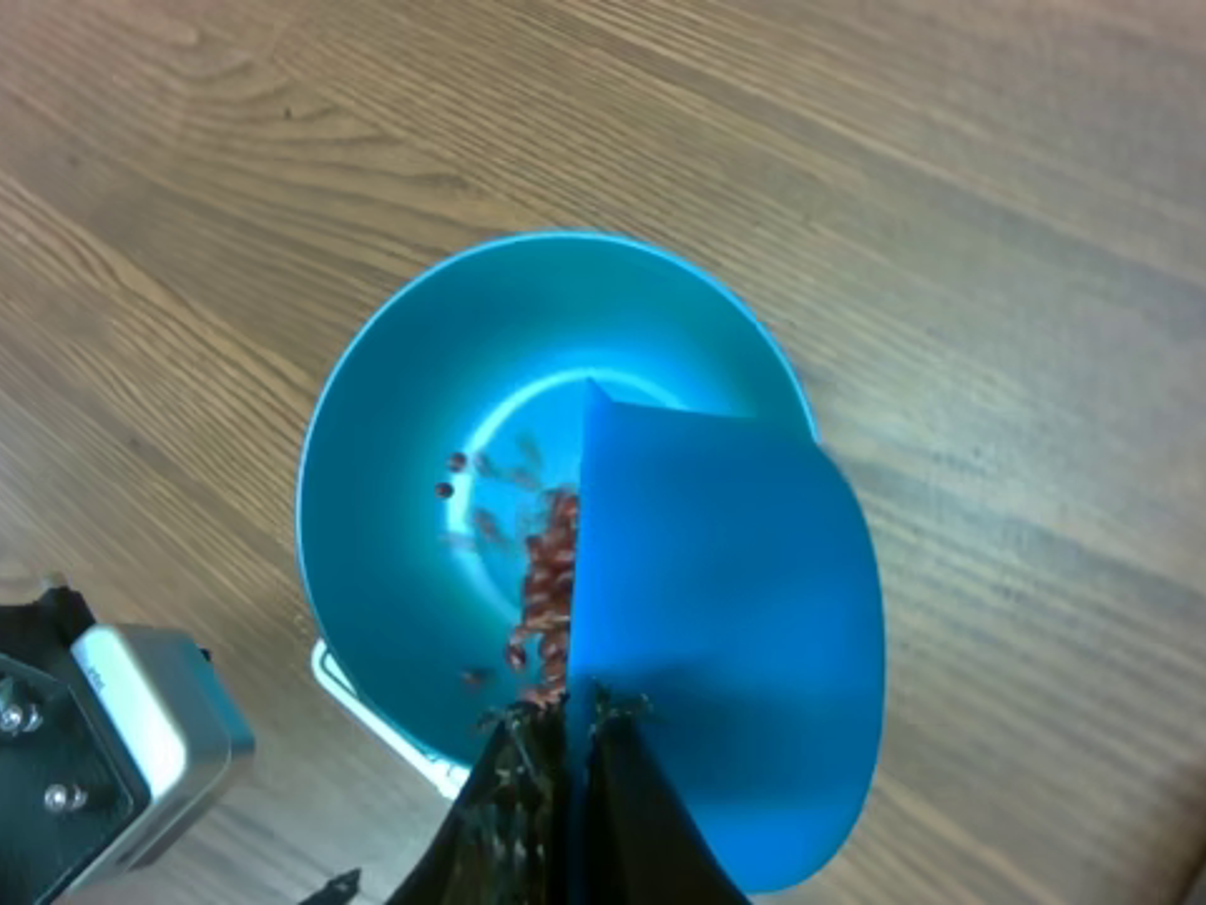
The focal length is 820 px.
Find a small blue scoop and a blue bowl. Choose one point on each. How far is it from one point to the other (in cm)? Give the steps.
Small blue scoop: at (727, 589), depth ≈ 10.2 cm
Blue bowl: at (548, 312), depth ≈ 29.5 cm
Offset across the image ≈ 7.4 cm
Depth offset = 29.5 - 10.2 = 19.3 cm
Straight-line distance = sqrt(offset across the image^2 + depth offset^2) = sqrt(7.4^2 + 19.3^2) = 20.7 cm
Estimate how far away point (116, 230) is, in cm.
43.0
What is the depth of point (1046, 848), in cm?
29.1
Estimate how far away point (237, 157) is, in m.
0.416
